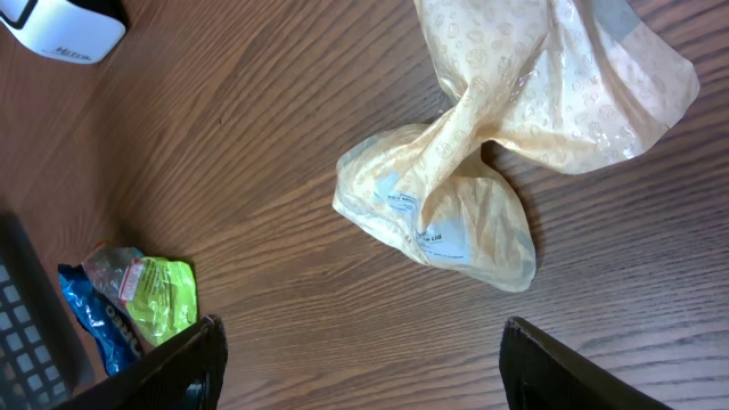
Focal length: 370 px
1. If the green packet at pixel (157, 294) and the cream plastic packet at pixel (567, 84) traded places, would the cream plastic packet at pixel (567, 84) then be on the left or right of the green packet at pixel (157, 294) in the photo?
Left
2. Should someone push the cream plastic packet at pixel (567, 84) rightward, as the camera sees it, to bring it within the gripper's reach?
No
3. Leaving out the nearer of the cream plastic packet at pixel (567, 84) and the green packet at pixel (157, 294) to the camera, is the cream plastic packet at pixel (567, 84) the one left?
No
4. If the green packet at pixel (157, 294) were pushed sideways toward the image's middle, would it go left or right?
Right
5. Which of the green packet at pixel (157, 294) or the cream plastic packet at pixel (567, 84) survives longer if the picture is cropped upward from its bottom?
The cream plastic packet
